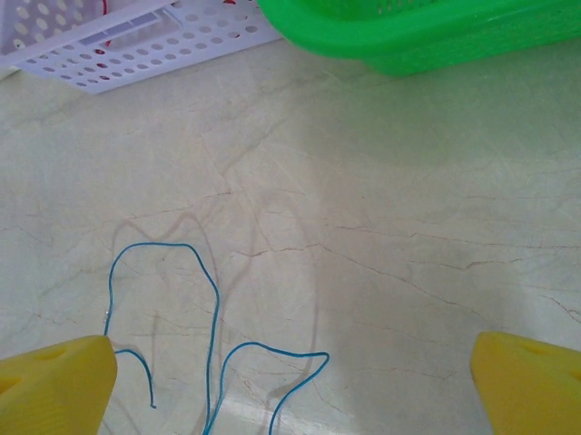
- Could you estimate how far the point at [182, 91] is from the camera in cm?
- 30.7 cm or so.
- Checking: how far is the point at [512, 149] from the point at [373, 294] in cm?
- I'd say 11.7 cm.
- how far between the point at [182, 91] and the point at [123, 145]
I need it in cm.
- Roughly 7.6 cm.
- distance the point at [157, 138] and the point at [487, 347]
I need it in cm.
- They're about 29.5 cm apart.
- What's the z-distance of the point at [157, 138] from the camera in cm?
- The depth is 31.1 cm.
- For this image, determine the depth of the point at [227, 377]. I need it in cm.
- It's roughly 25.5 cm from the lens.
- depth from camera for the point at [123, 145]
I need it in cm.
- About 32.7 cm.
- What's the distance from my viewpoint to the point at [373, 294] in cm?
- That's 22.3 cm.
